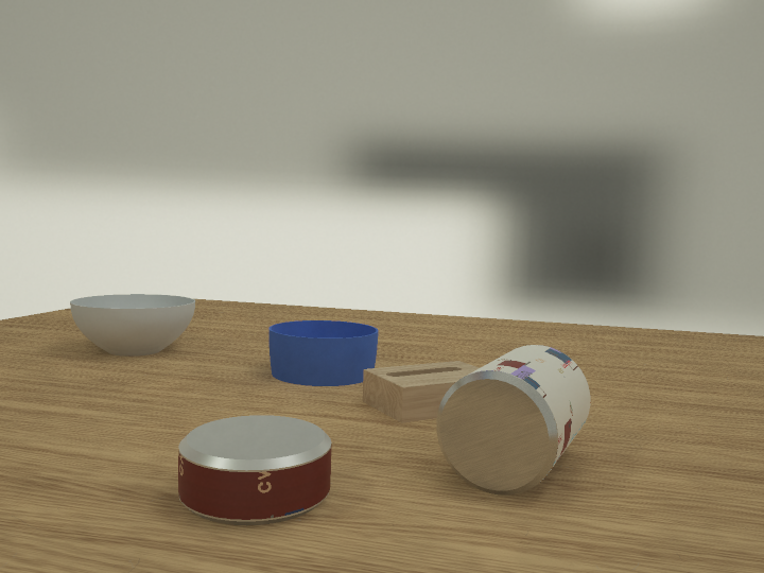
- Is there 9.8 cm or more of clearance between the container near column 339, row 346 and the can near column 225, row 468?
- yep
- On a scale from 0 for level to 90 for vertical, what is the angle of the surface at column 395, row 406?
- 90 degrees
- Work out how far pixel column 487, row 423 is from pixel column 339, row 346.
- 26.1 cm
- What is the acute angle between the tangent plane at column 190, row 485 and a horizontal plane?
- 90 degrees
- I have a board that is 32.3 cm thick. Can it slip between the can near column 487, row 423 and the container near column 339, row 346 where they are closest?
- nope
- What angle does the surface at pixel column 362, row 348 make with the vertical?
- 2 degrees
